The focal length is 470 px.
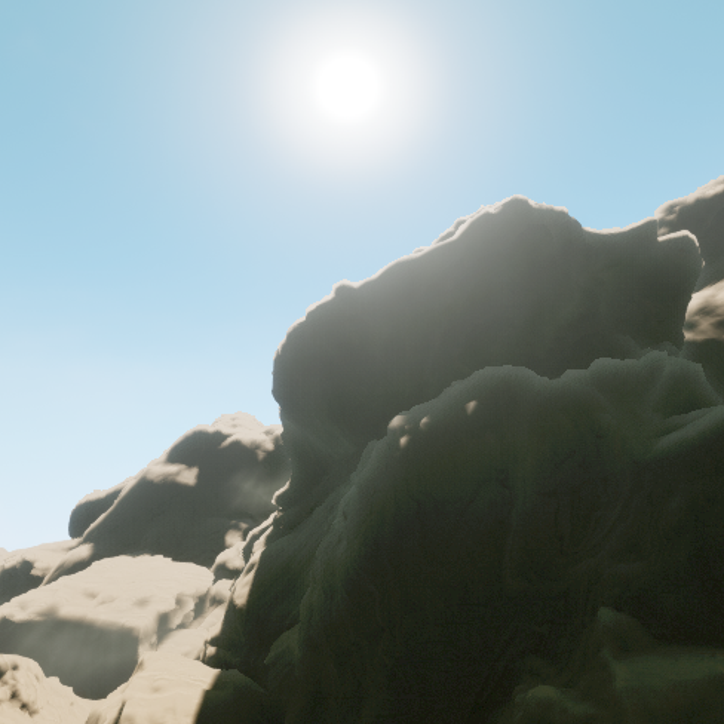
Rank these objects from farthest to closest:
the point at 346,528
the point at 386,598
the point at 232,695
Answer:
the point at 232,695
the point at 346,528
the point at 386,598

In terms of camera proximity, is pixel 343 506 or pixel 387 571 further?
pixel 343 506

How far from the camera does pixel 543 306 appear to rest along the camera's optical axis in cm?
4531

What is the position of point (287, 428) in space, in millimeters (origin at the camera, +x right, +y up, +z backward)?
(-9830, -8483, -62951)

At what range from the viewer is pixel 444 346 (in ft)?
144

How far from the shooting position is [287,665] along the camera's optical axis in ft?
110

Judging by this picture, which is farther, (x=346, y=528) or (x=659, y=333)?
(x=659, y=333)

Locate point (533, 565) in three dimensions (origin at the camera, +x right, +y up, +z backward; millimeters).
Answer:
(8292, -9792, -23793)

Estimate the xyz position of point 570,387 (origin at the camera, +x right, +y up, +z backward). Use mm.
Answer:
(11571, -1370, -26597)

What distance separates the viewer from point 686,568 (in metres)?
21.9

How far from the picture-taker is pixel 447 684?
24093 millimetres

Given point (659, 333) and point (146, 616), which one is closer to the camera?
point (659, 333)

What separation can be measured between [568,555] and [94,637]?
241ft

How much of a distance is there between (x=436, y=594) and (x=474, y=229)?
115 ft

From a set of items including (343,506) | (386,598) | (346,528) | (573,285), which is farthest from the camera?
(573,285)

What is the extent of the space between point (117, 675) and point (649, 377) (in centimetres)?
7308

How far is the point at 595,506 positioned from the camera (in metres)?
23.4

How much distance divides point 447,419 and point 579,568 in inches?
377

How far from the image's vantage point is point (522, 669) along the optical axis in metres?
24.3

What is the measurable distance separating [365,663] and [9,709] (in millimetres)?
34615

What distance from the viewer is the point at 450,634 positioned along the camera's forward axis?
24.7 m

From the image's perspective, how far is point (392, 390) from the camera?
48.7 metres

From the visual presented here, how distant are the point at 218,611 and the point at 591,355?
233 feet
